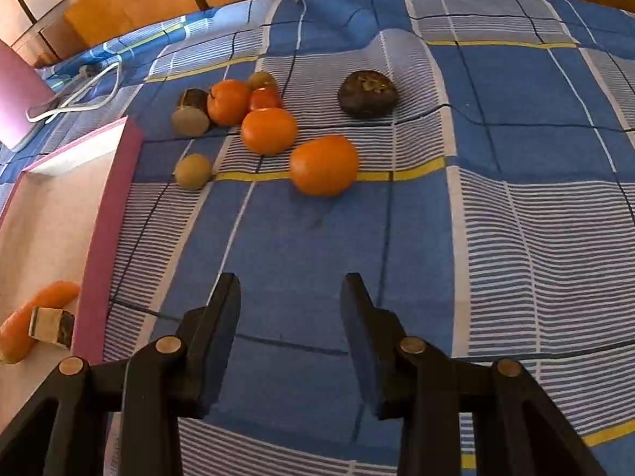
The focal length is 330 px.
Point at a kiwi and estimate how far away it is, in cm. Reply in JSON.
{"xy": [193, 171], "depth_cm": 23.1}
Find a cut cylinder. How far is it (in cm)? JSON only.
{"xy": [191, 111], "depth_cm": 26.3}
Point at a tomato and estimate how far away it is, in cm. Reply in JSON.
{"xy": [264, 98], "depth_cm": 24.7}
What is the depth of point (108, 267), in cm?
20.6
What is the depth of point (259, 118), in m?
0.225
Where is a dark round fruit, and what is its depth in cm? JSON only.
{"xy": [367, 94], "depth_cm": 21.9}
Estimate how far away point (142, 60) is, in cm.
43.0
